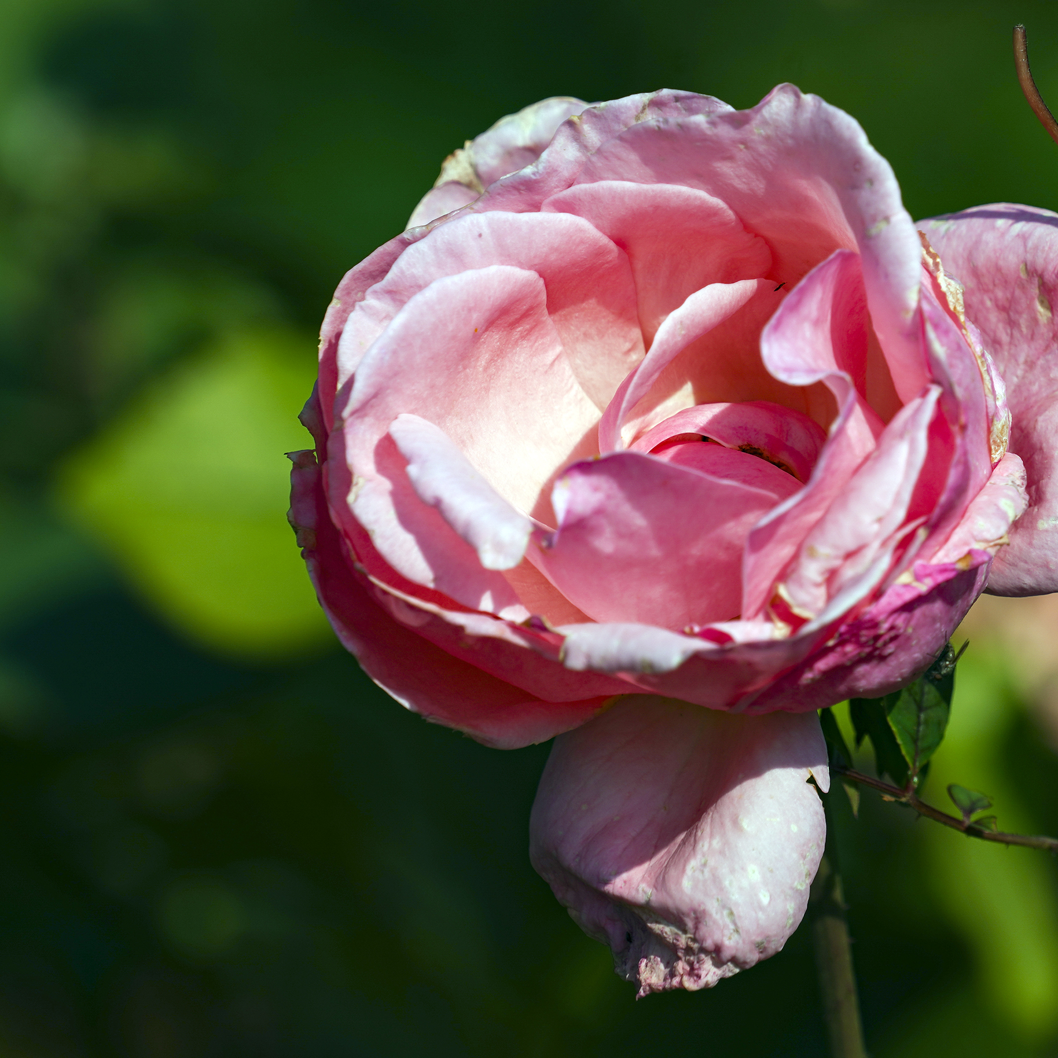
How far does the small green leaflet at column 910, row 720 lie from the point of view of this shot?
18.8 centimetres

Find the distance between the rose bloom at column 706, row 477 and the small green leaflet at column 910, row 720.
4.0 centimetres

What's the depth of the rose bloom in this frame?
16.8 centimetres

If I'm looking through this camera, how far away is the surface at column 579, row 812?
18.2 centimetres

